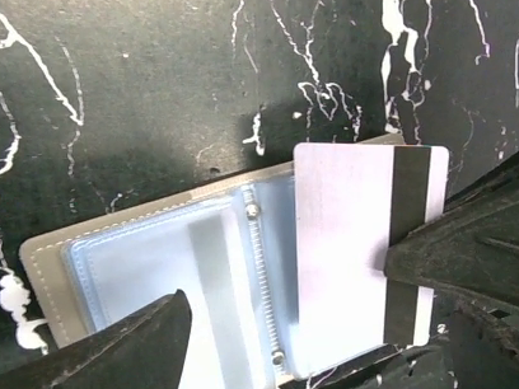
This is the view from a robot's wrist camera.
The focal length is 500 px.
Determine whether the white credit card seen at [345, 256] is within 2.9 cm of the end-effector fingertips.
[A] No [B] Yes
[A] No
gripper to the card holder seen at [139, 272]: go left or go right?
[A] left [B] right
[A] left
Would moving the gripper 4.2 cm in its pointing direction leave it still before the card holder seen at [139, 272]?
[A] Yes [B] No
[B] No
